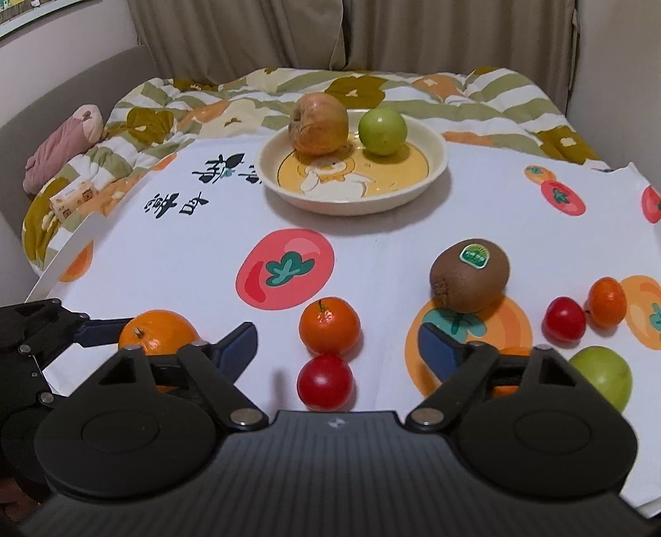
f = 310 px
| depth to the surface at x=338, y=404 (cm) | 15.3 |
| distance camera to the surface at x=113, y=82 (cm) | 101.3 |
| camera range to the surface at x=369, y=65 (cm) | 119.0 |
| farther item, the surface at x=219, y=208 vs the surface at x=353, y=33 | surface at x=353, y=33 |
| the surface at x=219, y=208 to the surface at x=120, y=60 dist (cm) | 152.2 |
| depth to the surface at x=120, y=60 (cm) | 102.6 |
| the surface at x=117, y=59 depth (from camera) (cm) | 100.7 |
